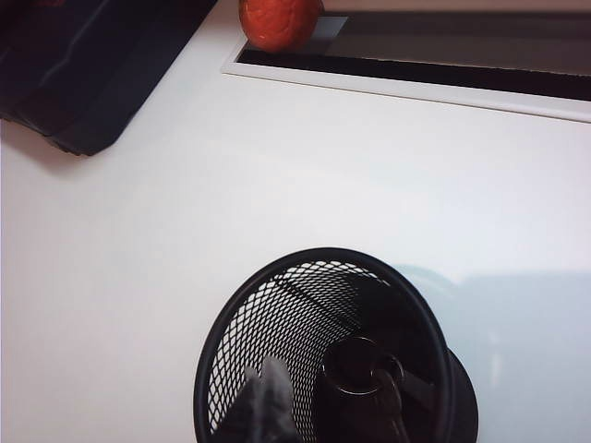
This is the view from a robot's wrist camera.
I want to know how far point column 225, row 176 is from the camera.
Options: 90.2cm | 35.5cm | 143.8cm | 56.6cm
-> 35.5cm
Tell me how far it is between point column 457, row 113 and point column 212, row 61.
Options: 13.5cm | 6.6cm | 27.9cm | 57.7cm
-> 27.9cm
Please give distance of point column 225, row 176 from point column 415, row 319.
Options: 48.2cm | 25.3cm
-> 25.3cm
Which of these is closer to the viewer: point column 457, row 113 or point column 212, row 61?
Options: point column 212, row 61 | point column 457, row 113
-> point column 457, row 113
Point column 229, row 201 and point column 334, row 394: which one is nearer to the camera?
Options: point column 229, row 201 | point column 334, row 394
-> point column 334, row 394
